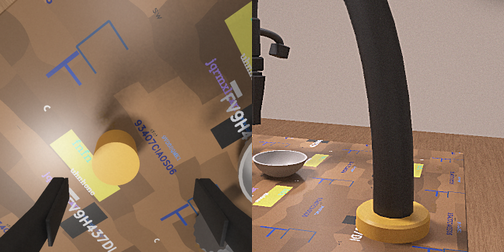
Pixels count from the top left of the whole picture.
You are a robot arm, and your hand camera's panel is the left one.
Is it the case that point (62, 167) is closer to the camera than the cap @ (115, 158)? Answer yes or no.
no
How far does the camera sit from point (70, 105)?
17.7 centimetres
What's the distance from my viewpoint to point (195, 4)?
15.9 centimetres
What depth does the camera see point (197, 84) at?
17.6 centimetres
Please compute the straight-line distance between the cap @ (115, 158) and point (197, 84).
9.3 centimetres
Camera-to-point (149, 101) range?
17.9 centimetres
